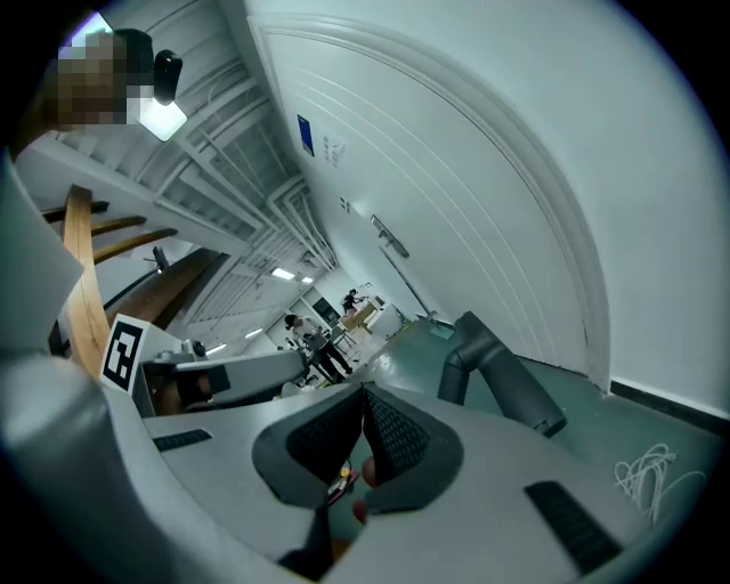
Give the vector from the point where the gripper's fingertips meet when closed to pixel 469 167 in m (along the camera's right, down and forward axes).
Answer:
(0.289, -0.406, 0.252)

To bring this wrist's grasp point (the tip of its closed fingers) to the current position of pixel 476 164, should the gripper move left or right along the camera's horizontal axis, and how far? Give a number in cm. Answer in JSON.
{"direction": "right", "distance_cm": 29.7}

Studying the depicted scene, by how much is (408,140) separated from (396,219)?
0.44 m

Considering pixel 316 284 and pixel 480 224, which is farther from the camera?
pixel 316 284

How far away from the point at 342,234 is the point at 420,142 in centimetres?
190.2

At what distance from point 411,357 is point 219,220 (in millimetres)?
2697

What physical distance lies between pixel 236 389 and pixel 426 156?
674 mm

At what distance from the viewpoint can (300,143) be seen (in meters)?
0.92

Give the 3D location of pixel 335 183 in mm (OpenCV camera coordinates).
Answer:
(-204, -796, 1061)

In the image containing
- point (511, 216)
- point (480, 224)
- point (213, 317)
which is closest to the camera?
point (511, 216)

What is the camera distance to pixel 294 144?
986 mm

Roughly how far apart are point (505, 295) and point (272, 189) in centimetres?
235.1

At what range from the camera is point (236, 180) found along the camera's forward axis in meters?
1.31

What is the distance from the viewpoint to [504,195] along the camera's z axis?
1.104 feet

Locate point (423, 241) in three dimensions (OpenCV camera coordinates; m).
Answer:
(0.291, -0.280, 0.811)

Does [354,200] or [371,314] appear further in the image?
[371,314]

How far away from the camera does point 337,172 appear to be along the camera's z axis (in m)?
0.93

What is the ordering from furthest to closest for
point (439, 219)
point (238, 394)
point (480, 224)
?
point (439, 219)
point (480, 224)
point (238, 394)

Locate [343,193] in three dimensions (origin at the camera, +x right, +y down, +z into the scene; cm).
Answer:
(-15.1, -73.4, 110.2)

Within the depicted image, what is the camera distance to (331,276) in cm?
470.4

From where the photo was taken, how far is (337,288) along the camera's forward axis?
4.73 meters

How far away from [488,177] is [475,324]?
1.294ft

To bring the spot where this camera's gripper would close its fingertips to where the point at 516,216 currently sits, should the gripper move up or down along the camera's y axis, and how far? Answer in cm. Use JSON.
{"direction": "up", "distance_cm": 27.1}

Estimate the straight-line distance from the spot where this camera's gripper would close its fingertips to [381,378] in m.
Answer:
1.93

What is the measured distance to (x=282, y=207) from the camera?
6.179 ft

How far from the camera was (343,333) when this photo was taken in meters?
4.72

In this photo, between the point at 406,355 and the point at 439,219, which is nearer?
the point at 439,219
